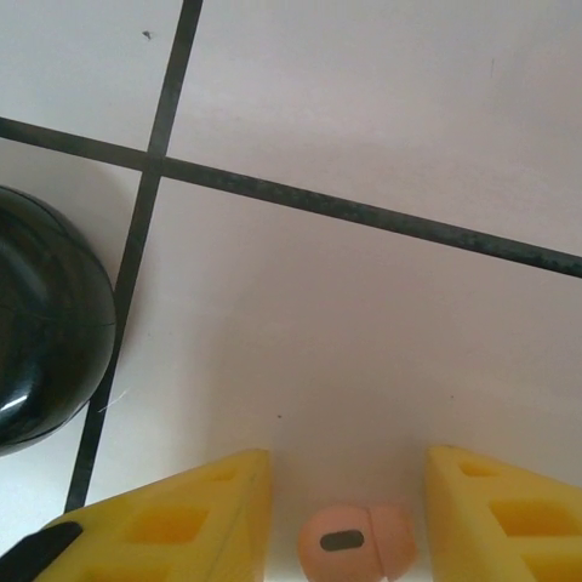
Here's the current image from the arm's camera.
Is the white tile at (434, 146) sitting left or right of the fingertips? right
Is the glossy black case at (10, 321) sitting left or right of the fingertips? left
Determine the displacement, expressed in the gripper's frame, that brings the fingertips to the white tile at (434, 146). 1.7 centimeters right, 5.7 centimeters up, 2.8 centimeters forward
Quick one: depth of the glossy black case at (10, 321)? around 7.9 centimeters
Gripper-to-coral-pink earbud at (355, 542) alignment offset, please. 0.1 centimeters right, 0.3 centimeters down
